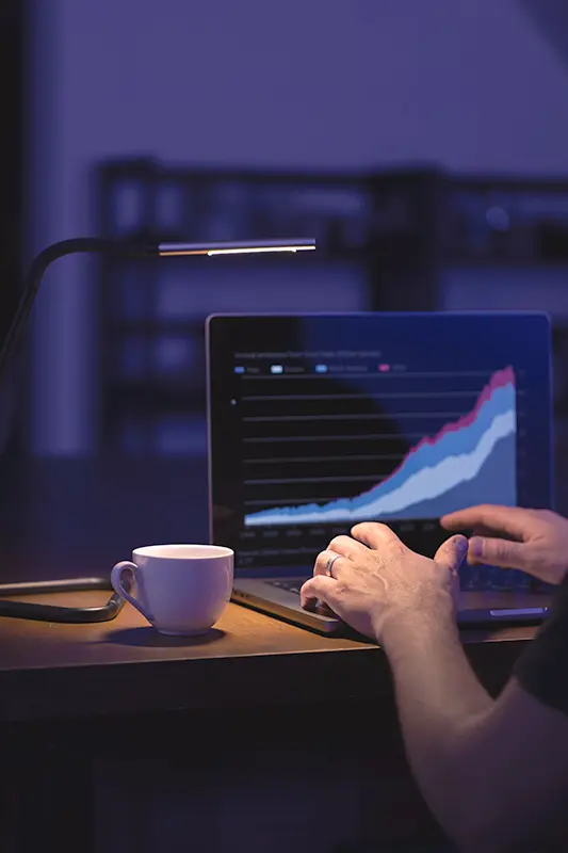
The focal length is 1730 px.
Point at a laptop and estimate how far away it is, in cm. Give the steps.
Pixel: (373, 444)
Edge pixels: (210, 463), (549, 421)
Span in pixels = √((549 - 210)² + (463 - 421)²) = 342 px
True span ≈ 33.5 cm
Depth = focal length × true span / span in pixels = 1730 × 33.5 / 342 = 169.5 cm
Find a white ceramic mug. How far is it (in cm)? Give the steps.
Pixel: (178, 585)
Edge pixels: (111, 582), (231, 588)
Span in pixels = √((231 - 111)² + (588 - 582)²) = 120 px
True span ≈ 10.0 cm
Depth = focal length × true span / span in pixels = 1730 × 10.0 / 120 = 144.2 cm
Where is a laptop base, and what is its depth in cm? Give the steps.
Pixel: (334, 626)
Edge pixels: (231, 597), (545, 610)
Span in pixels = √((545 - 231)² + (610 - 597)²) = 314 px
True span ≈ 27.9 cm
Depth = focal length × true span / span in pixels = 1730 × 27.9 / 314 = 153.7 cm
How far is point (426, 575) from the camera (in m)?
1.46
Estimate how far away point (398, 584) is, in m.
1.44
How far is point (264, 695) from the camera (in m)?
1.38
